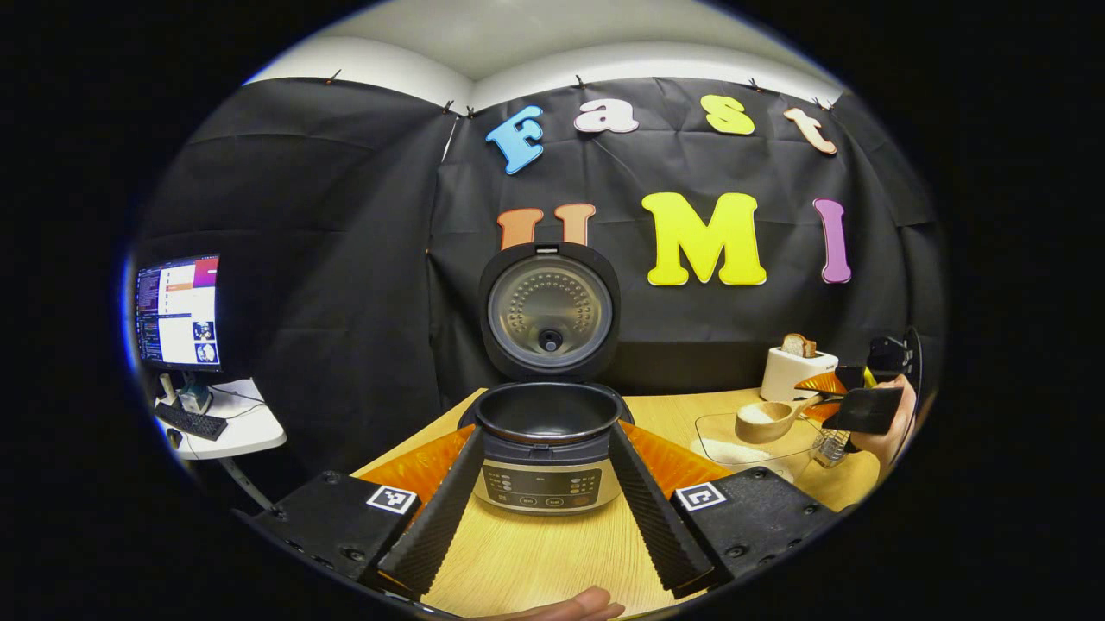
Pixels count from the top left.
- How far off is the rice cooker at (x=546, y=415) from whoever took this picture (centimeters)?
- approximately 40.4 centimeters
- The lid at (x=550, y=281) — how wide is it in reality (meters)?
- approximately 0.209 meters
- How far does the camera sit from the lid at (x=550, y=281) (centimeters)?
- approximately 41.2 centimeters
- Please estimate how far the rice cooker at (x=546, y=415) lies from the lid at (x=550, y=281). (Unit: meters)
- approximately 0.238 meters
